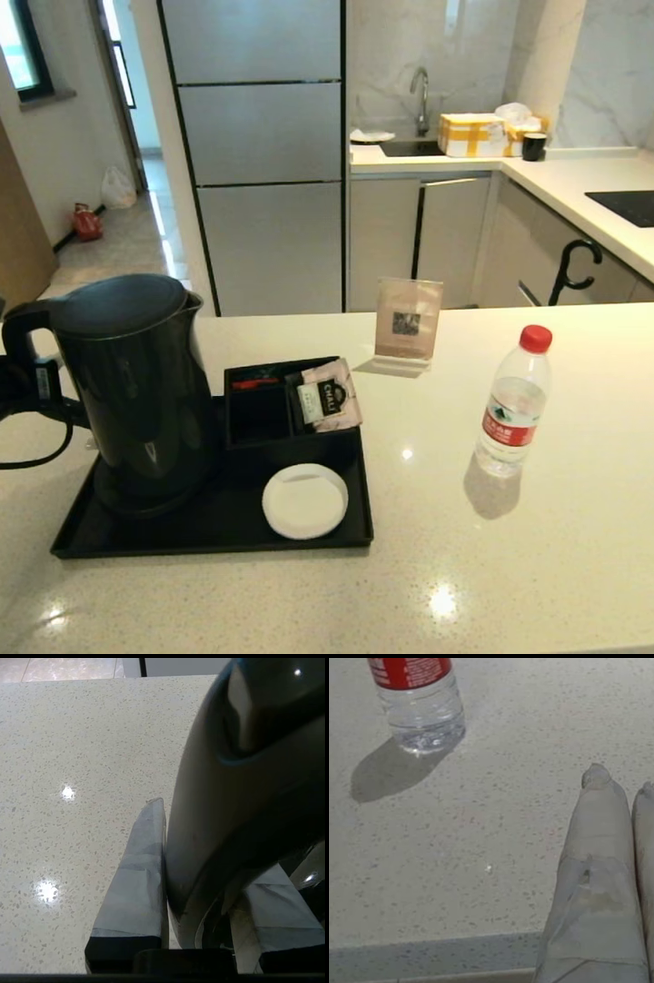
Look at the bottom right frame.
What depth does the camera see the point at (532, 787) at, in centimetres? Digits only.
43
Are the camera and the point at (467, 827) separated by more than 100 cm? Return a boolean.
false
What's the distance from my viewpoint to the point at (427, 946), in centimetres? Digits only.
34
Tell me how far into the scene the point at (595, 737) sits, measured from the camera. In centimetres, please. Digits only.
46
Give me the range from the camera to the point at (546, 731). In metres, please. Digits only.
0.48
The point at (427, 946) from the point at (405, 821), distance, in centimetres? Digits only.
12
